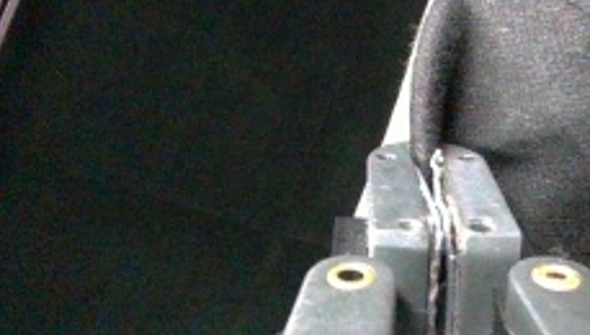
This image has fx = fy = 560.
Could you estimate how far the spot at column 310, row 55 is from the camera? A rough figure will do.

4 feet

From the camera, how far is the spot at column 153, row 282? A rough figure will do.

4 feet

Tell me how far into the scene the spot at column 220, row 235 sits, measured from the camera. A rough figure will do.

4 feet

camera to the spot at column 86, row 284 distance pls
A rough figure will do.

4 feet

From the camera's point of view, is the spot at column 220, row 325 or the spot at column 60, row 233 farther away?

The spot at column 220, row 325

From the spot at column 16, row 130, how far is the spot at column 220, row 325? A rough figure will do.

2 feet

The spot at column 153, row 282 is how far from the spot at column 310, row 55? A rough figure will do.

2 feet

